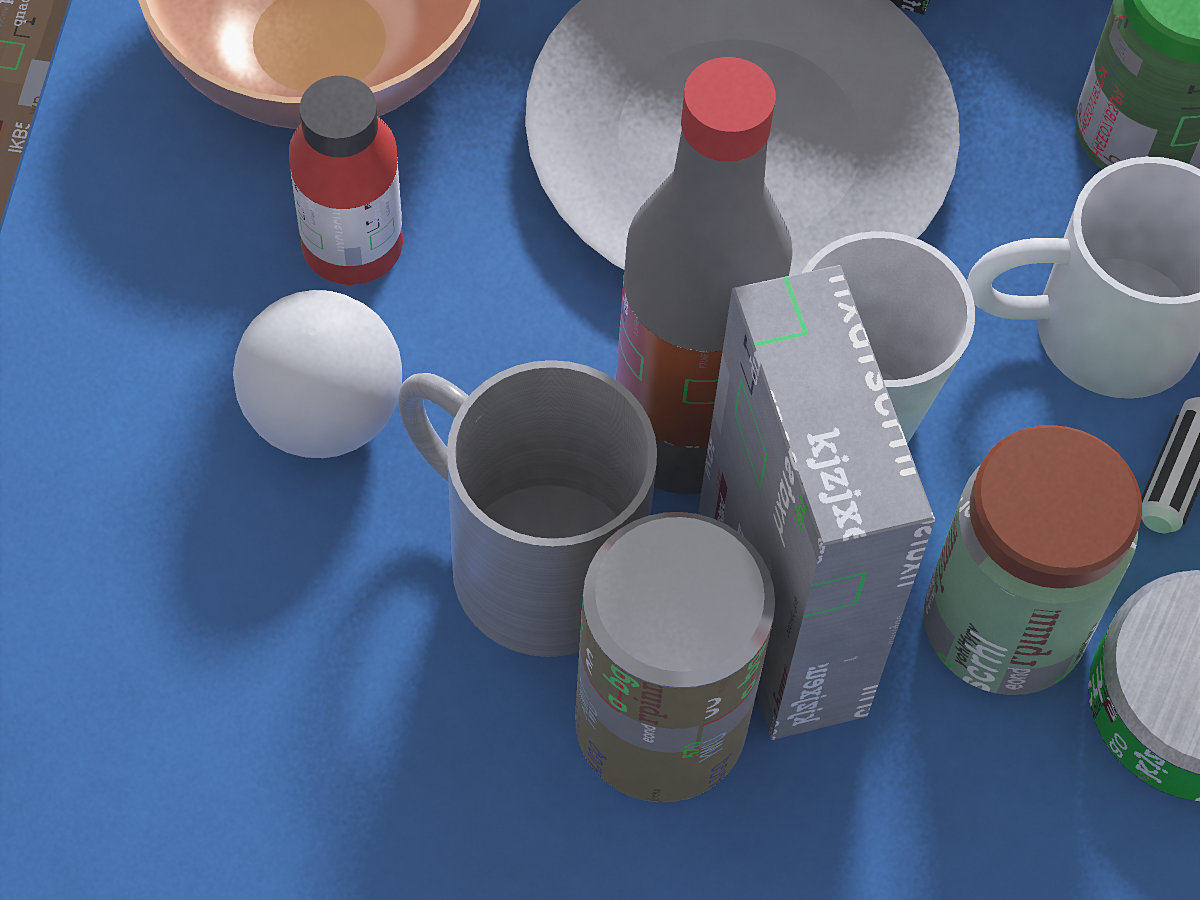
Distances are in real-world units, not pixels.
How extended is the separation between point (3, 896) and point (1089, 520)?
0.419m

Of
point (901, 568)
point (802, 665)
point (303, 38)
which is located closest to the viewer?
point (901, 568)

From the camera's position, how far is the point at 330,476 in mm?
996

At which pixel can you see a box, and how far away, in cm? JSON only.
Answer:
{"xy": [815, 493], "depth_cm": 80.4}

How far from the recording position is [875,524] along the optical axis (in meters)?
0.799

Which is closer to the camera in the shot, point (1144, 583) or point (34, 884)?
point (34, 884)

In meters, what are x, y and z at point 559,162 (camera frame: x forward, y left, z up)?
(1.052, 0.017, 0.123)

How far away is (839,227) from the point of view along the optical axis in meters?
1.050

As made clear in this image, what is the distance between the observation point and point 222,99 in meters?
1.023

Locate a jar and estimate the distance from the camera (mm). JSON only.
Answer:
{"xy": [1032, 559], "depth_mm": 864}

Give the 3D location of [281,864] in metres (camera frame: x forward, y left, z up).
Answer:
(0.919, 0.119, -0.155)

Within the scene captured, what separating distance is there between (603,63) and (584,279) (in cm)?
10.6

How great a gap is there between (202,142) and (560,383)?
0.244 metres

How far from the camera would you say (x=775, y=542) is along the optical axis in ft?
2.828

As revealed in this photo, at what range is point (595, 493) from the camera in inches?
38.86

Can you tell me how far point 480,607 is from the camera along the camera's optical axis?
3.104 feet

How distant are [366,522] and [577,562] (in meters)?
0.130

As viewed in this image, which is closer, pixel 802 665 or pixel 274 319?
pixel 802 665

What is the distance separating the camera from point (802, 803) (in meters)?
0.937
